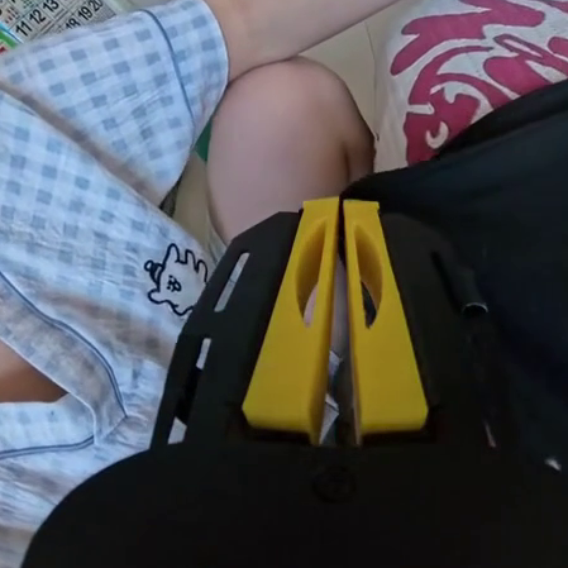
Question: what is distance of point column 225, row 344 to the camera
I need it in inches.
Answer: 3

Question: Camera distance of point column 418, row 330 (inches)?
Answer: 3

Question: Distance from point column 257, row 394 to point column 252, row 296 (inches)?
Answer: 1

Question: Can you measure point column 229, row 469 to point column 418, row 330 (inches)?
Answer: 2

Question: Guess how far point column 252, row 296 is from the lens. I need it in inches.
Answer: 3

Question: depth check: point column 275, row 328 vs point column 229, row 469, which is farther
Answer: point column 275, row 328

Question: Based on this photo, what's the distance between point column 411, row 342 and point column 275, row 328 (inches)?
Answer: 1

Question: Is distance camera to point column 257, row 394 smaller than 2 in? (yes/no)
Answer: No

